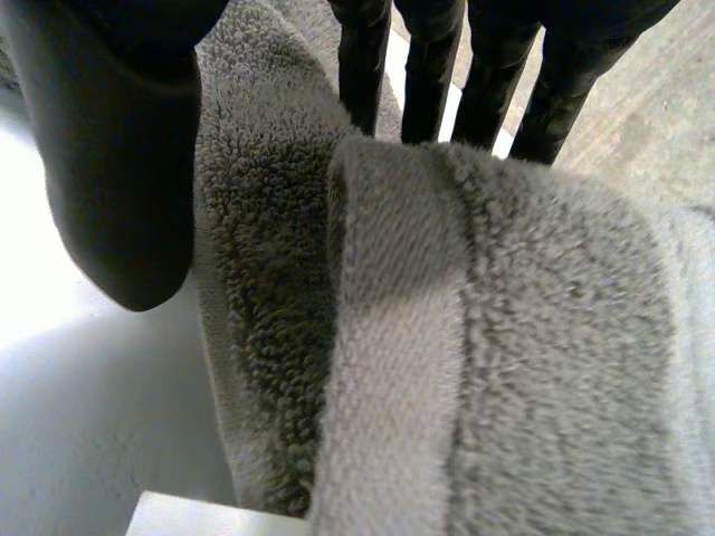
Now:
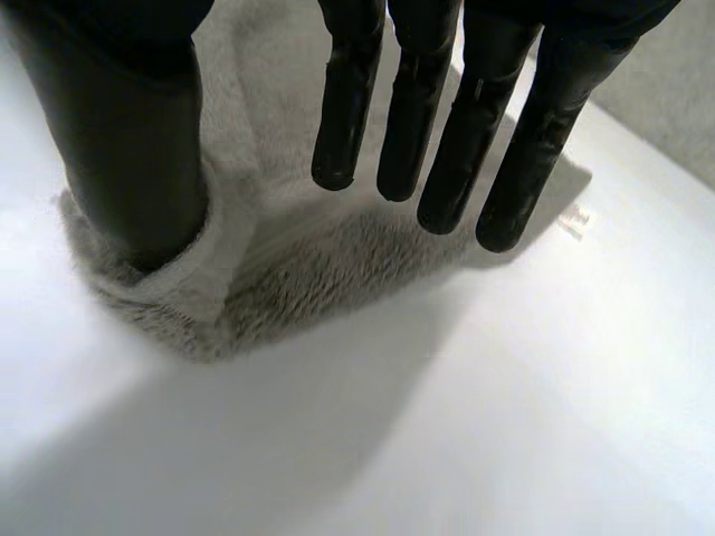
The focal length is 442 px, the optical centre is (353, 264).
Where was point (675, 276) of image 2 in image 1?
out of view
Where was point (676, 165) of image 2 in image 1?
out of view
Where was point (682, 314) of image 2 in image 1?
out of view
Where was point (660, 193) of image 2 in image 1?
out of view
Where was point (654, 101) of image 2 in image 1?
out of view
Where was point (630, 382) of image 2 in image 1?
out of view
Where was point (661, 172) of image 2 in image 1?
out of view
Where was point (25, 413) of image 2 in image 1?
out of view
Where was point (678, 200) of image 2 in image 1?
out of view
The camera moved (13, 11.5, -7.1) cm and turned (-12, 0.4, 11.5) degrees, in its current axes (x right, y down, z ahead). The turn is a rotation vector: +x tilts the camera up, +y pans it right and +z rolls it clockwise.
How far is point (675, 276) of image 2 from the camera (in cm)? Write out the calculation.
Same point in image 1: out of view, so can't triangulate
Estimated depth ≈ 40.1 cm
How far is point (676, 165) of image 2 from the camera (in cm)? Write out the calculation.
Same point in image 1: out of view, so can't triangulate
Estimated depth ≈ 57.5 cm
